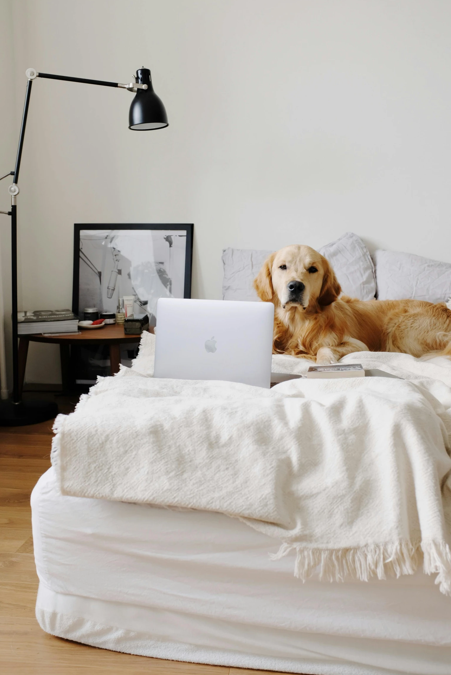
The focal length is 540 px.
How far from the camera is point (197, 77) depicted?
2.77m

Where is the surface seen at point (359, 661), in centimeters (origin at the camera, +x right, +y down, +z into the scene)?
(25, 59, 99)

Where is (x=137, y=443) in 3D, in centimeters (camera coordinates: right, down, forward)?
(-16, 19, 98)

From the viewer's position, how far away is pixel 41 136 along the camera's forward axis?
2934 mm

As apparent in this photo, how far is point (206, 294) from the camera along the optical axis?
2.95 metres

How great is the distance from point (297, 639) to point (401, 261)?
187 centimetres

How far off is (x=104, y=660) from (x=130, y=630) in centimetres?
8

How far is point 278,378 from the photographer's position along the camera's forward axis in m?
1.61

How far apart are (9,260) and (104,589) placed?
7.57 ft

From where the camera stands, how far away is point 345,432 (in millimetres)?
977

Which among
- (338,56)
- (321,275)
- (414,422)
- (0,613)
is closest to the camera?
(414,422)

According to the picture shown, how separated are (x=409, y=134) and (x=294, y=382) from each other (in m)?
1.84

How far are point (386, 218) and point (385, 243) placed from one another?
123 mm

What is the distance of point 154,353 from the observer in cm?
167

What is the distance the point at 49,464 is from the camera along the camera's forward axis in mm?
2094

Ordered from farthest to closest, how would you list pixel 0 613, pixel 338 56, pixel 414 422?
pixel 338 56 → pixel 0 613 → pixel 414 422

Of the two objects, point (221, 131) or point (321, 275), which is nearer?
point (321, 275)

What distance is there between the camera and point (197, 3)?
2.71m

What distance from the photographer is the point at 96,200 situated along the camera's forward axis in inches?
117

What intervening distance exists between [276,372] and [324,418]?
881 mm

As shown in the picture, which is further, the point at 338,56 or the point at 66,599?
the point at 338,56

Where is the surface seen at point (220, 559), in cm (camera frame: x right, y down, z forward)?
(-1, 40, 97)

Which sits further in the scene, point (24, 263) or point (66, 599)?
point (24, 263)
